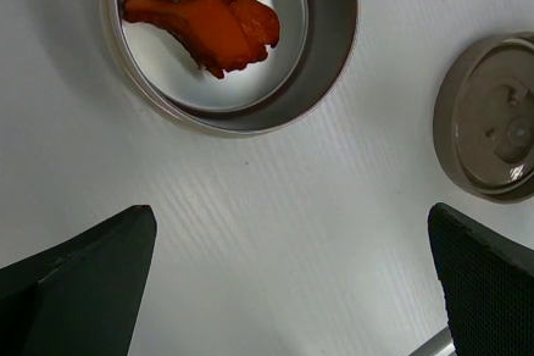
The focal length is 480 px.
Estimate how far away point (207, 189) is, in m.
0.26
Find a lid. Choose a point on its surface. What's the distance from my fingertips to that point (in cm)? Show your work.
Where the fingertips would meet: at (287, 217), depth ≈ 14.9 cm
Lid: at (510, 88), depth ≈ 32.7 cm
Ahead = object depth − fingertip depth = 32.7 − 14.9 = 17.8 cm
Right of the fingertips ≈ 15.5 cm
Down from the fingertips ≈ -6.5 cm
Straight-line distance = √(ahead² + right² + down²) = √(17.8² + 15.5² + (-6.5)²) = 24.5 cm
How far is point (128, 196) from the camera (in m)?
0.25
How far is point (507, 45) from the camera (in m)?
0.32
